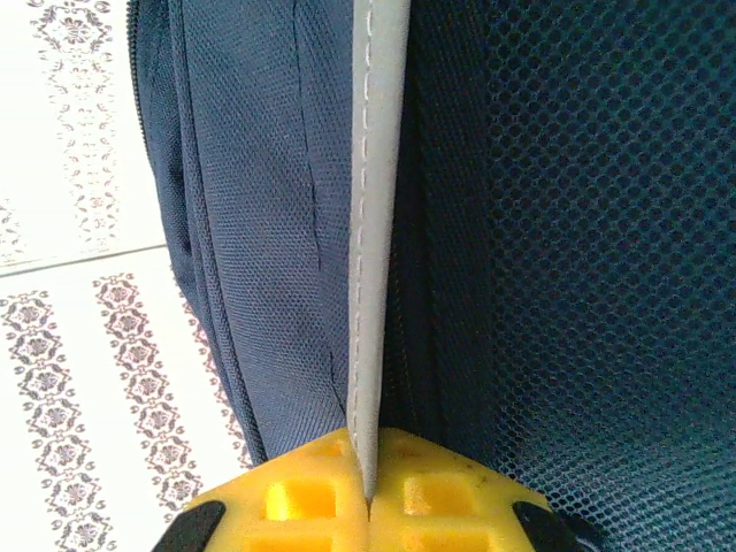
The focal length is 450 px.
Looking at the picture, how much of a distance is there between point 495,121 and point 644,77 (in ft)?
0.068

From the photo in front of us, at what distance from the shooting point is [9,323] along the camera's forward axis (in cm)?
72.1

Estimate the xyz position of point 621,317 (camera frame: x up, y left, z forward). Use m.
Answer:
(-0.006, -0.041, 0.074)

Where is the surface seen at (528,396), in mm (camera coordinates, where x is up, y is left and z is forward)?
(-22, -31, 86)

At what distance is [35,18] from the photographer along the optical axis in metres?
0.429

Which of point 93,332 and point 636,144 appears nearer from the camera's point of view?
point 636,144

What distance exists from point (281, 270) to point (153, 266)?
0.851 metres

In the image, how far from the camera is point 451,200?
79 mm

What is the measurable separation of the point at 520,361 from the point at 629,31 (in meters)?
0.055

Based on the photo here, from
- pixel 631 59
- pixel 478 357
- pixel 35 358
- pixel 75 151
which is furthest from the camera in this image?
pixel 35 358

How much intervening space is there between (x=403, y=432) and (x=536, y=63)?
0.219 feet

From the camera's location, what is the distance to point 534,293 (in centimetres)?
7.8

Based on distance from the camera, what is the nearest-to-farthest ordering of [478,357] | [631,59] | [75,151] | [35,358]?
1. [631,59]
2. [478,357]
3. [75,151]
4. [35,358]

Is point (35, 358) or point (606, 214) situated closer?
point (606, 214)

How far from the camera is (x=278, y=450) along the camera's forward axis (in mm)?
129

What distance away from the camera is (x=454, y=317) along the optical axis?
0.085 metres

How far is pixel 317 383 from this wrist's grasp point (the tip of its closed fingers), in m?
0.023

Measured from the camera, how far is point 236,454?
30.67 inches

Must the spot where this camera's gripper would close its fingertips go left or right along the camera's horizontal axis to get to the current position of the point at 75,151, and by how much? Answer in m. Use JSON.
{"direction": "left", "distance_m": 0.386}

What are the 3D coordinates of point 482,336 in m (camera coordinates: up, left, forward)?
(-0.010, -0.022, 0.085)

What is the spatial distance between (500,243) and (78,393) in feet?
2.720

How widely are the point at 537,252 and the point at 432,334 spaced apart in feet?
0.081

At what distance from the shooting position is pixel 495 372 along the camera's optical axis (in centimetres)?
8.7

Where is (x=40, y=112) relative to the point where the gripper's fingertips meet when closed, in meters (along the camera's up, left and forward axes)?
(0.231, 0.379, 0.424)

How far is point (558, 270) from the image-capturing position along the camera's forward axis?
75 millimetres

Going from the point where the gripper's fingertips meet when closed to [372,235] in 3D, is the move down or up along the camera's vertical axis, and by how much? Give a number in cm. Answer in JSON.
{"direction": "up", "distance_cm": 4.1}

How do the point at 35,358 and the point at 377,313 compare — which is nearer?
the point at 377,313
